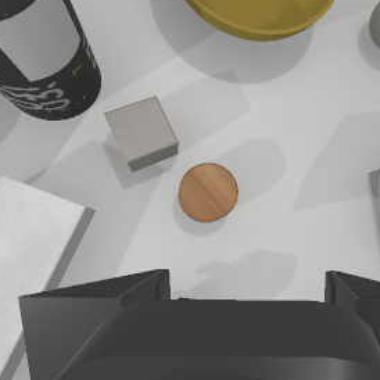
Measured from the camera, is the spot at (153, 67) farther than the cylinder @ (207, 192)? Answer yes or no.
yes
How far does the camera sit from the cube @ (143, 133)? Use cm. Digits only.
20.8
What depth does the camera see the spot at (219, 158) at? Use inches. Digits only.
9.4
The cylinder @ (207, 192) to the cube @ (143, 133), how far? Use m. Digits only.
0.049
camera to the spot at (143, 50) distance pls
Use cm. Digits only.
24.7
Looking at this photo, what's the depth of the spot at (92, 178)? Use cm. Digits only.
23.4
